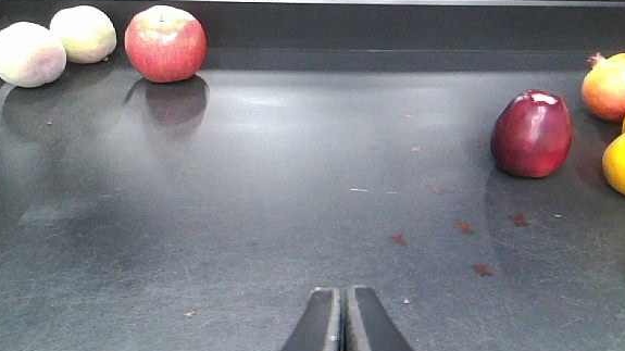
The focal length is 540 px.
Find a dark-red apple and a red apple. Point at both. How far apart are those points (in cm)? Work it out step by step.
Dark-red apple: pixel (532, 132), depth ≈ 52.2 cm
Red apple: pixel (164, 44), depth ≈ 67.1 cm
Difference in the image plane ≈ 42.3 cm
Depth difference = 67.1 - 52.2 = 14.9 cm
Distance = √(difference in the image plane² + depth difference²) = √(42.3² + 14.9²) = 44.8 cm
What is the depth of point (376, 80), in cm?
75.0
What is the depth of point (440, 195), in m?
0.537
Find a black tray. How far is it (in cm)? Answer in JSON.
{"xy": [264, 223], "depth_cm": 49.2}
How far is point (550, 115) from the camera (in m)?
0.520
